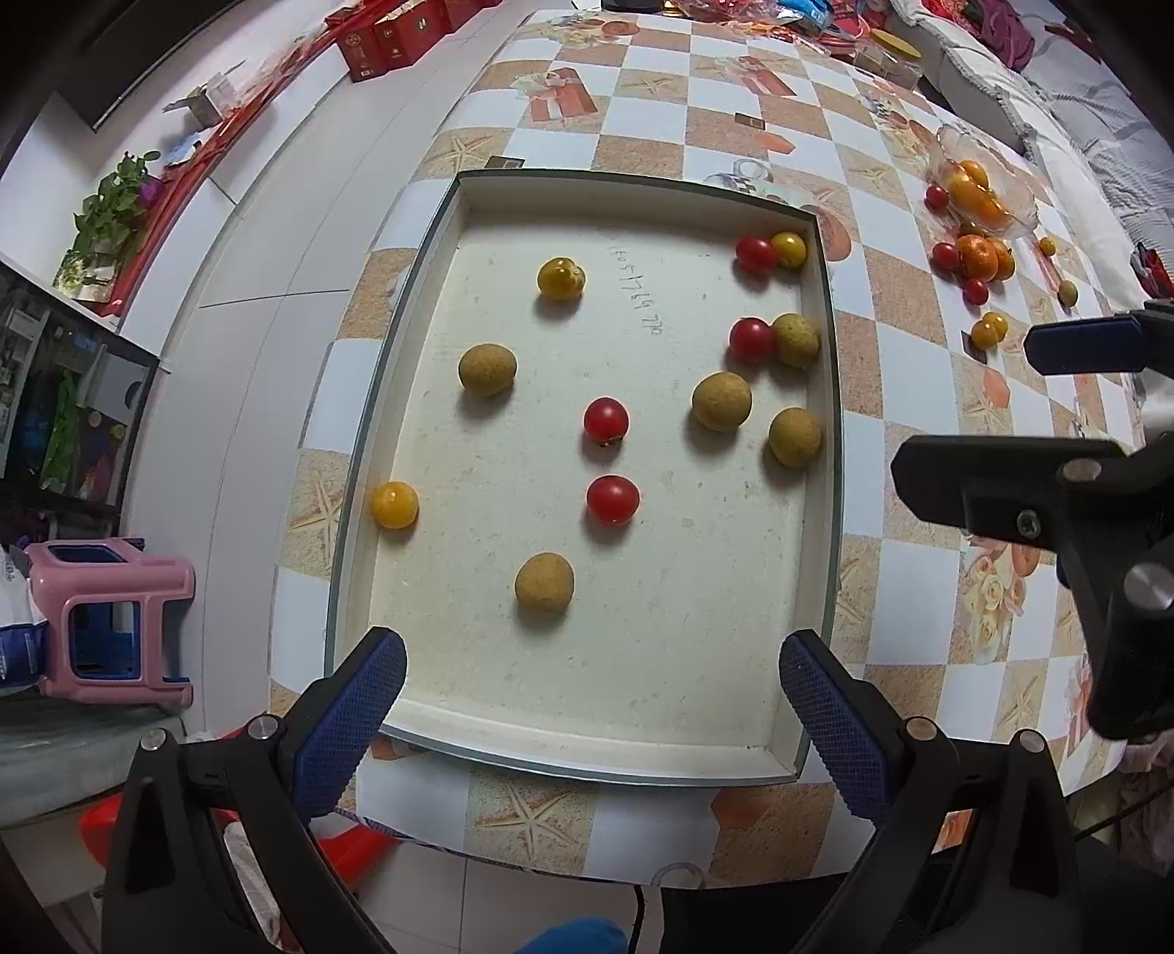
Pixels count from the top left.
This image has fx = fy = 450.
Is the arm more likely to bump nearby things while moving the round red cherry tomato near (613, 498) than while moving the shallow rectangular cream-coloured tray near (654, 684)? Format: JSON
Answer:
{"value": "no"}
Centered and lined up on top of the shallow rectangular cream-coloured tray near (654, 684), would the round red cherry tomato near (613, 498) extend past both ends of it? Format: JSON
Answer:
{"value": "no"}
